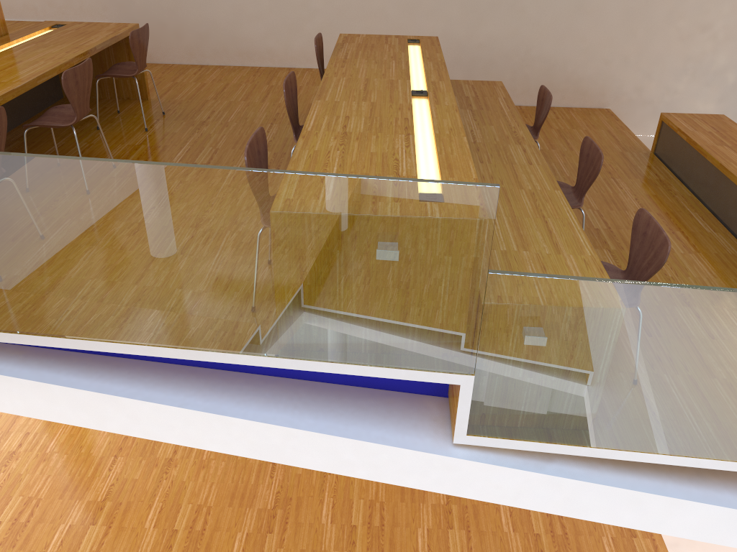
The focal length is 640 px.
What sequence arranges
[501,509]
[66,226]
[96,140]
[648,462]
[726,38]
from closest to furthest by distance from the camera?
1. [66,226]
2. [648,462]
3. [96,140]
4. [501,509]
5. [726,38]

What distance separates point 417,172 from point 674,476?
164 centimetres

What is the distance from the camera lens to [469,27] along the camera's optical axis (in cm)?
621

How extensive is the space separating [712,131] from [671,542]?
3.16 metres

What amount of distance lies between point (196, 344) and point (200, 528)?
315 centimetres

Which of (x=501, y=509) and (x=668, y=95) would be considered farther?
(x=668, y=95)

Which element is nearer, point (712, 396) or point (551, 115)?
point (712, 396)

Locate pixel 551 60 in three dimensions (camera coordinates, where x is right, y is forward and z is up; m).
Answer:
(1.82, 6.34, 2.14)

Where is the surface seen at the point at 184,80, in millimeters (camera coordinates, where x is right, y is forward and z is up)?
(-1712, 5941, 1819)

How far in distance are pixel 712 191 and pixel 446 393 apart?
2.84 m

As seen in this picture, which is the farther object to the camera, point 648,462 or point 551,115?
point 551,115

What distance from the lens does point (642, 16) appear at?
20.0 feet

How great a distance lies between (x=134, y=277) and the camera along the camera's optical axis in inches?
93.0

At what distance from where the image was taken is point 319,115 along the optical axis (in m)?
3.15

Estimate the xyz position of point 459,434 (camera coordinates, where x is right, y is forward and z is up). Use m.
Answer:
(0.37, 2.58, -0.64)

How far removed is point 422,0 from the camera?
610cm

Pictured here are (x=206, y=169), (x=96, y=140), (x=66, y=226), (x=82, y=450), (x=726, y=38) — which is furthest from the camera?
(x=726, y=38)

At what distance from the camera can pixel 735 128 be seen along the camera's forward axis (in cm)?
500

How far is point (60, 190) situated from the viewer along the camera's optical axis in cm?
221

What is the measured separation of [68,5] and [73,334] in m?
5.01

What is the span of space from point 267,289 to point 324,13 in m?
4.66

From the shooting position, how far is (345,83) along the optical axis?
3.67 metres

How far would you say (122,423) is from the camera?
2.70 meters
